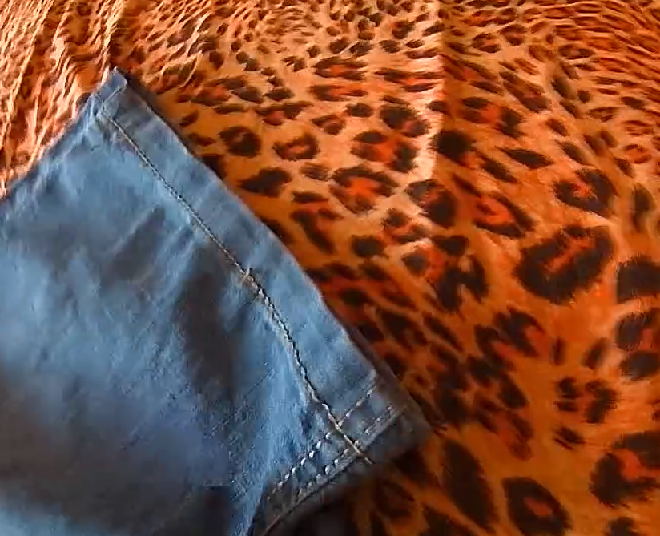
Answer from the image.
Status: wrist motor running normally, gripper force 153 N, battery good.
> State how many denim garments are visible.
Just one
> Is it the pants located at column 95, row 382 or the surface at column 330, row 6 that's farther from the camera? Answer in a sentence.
Of the pants located at column 95, row 382 and the surface at column 330, row 6, the more distant from the viewpoint is the surface at column 330, row 6.
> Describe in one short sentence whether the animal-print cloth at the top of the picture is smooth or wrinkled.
The animal-print cloth is wrinkled there.
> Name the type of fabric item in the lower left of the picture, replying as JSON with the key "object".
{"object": "denim garment"}
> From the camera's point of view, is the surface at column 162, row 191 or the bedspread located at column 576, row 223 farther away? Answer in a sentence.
When the bedspread located at column 576, row 223 and the surface at column 162, row 191 are compared by camera distance, the farther is the surface at column 162, row 191.
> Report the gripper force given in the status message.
153 N
